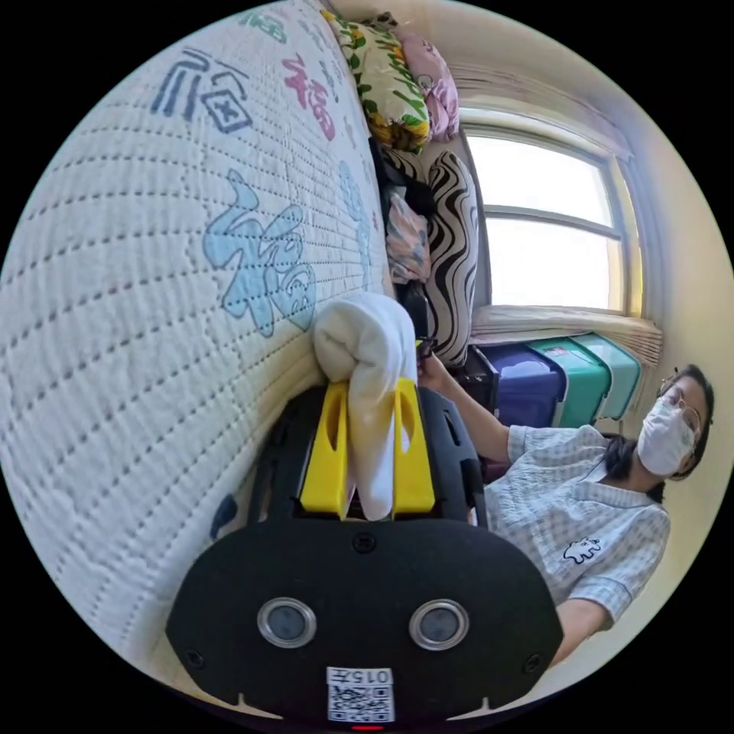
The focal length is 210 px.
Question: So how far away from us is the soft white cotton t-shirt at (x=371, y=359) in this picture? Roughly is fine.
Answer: The depth is 4 inches.

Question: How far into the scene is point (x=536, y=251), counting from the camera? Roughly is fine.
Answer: Its depth is about 40 inches.

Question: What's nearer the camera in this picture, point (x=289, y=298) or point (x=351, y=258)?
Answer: That would be point (x=289, y=298).

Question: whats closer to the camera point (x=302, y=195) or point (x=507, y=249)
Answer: Point (x=302, y=195), it seems.

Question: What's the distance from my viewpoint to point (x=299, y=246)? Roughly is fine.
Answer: The camera is 4 inches from point (x=299, y=246).

